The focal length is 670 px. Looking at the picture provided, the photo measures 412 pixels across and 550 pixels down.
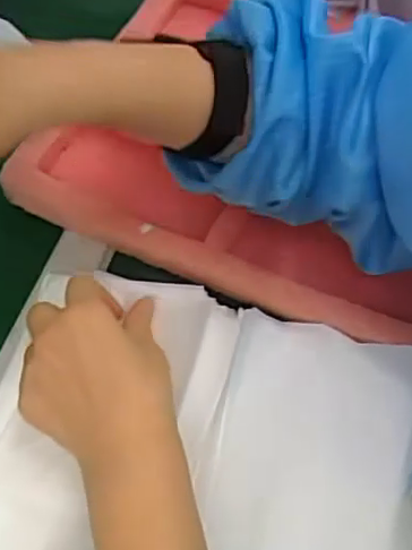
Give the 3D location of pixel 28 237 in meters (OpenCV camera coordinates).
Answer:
(-0.169, -0.034, 0.644)

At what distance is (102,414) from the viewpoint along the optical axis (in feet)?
1.08

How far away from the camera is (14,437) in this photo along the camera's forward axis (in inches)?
15.21

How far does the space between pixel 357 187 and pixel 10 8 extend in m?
0.51

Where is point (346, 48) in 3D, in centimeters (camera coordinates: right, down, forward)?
(7.8, -12.4, 38.2)

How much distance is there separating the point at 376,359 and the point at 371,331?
18 millimetres

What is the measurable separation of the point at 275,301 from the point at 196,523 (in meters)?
0.17

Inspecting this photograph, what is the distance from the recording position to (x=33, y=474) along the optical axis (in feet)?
1.24

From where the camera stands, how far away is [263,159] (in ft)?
1.30

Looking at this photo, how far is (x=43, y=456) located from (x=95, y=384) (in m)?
0.08

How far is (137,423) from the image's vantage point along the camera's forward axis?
1.069 feet

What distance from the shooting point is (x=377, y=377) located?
0.40 meters

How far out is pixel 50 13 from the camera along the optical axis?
73.5cm

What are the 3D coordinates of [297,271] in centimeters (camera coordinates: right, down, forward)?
(6.3, -0.1, 46.5)

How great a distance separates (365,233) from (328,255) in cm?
5.5

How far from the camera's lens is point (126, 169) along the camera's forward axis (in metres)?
0.50

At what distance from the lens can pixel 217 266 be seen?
0.44 m
